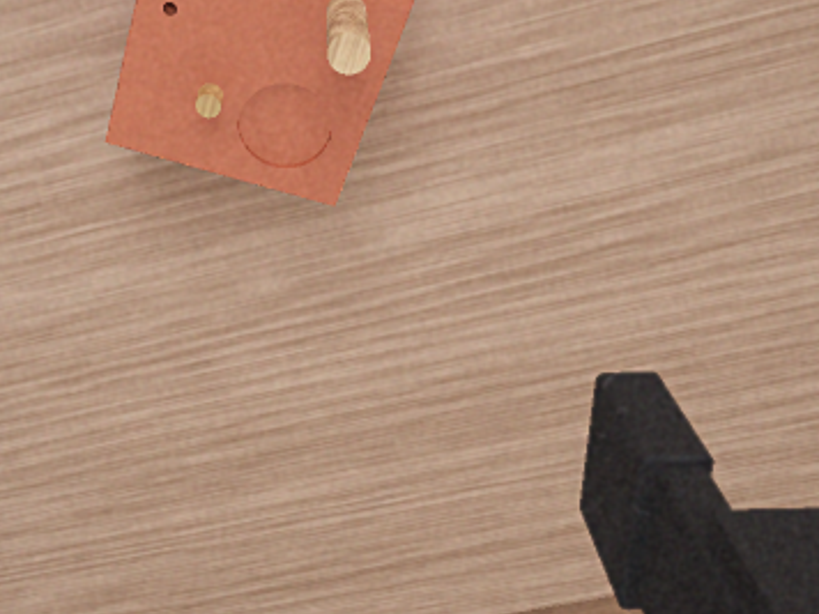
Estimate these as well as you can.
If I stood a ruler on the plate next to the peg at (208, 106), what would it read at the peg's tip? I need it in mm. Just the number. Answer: 10
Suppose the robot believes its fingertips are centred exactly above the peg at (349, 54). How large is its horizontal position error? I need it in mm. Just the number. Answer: 36
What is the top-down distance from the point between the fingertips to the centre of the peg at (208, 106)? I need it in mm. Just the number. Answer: 66
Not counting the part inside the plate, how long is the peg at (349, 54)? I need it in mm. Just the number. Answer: 36
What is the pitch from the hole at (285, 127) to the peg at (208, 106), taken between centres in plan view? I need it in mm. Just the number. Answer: 30
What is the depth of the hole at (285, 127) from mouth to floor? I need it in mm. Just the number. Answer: 3
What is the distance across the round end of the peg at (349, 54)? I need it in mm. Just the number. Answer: 14
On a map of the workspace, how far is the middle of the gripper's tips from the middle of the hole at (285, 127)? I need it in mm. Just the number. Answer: 73
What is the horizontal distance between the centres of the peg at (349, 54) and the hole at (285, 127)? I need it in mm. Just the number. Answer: 49
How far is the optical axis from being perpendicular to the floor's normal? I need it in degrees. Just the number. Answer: 53
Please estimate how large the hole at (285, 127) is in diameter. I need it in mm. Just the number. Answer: 35
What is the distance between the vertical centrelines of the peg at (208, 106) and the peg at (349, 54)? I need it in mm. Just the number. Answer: 58
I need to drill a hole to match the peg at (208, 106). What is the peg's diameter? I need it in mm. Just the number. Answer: 9
